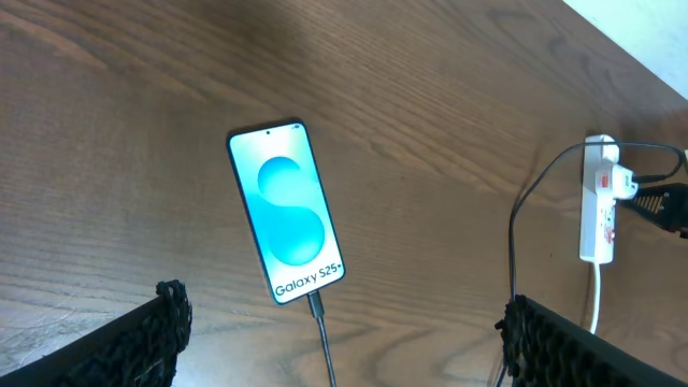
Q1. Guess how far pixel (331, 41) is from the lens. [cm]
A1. Pixel (331, 41) sits about 35.7cm away.

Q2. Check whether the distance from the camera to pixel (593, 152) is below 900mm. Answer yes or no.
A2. yes

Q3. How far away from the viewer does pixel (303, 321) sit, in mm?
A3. I'd say 327mm.

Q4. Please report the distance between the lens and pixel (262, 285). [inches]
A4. 12.2in from the camera.

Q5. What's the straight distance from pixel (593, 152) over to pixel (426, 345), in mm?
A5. Somewhere around 422mm.

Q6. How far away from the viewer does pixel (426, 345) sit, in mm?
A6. Estimated at 395mm.

